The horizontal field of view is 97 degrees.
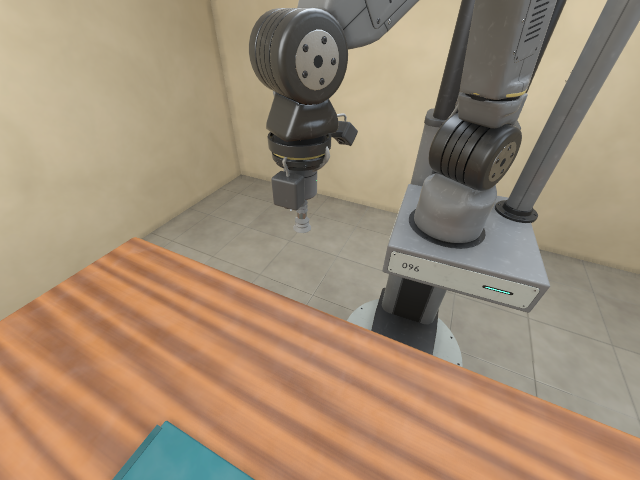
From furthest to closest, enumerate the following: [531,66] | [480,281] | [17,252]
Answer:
[17,252], [480,281], [531,66]

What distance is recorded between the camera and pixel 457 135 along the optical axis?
1.615 ft

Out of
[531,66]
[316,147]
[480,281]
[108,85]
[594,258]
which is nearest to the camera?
[316,147]

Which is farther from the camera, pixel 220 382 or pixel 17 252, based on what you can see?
pixel 17 252

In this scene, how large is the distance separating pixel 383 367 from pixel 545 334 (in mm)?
1350

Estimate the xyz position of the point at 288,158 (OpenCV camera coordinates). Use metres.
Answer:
(-0.033, -0.085, 0.296)

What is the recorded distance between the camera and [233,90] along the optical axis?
2175 millimetres

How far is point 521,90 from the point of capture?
423 millimetres

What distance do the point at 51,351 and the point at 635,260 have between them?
259.9 cm

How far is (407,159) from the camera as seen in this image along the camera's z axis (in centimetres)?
190.1

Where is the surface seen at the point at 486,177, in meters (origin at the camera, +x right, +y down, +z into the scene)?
(0.286, -0.107, 0.486)

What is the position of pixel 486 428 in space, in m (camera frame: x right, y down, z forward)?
(0.241, 0.273, 0.410)

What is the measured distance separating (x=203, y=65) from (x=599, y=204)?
260.0cm

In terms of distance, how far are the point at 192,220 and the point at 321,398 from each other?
1.917m

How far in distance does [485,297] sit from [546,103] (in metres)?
1.446

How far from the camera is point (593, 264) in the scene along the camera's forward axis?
1.755 m

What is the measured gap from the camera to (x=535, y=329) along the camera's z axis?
54.76 inches

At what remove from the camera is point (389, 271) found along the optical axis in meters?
0.616

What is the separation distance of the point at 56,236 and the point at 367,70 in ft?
6.354

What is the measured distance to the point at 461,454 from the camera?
386 mm

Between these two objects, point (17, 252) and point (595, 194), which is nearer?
point (17, 252)

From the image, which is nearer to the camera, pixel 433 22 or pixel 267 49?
pixel 267 49

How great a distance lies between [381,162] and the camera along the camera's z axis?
6.534 feet
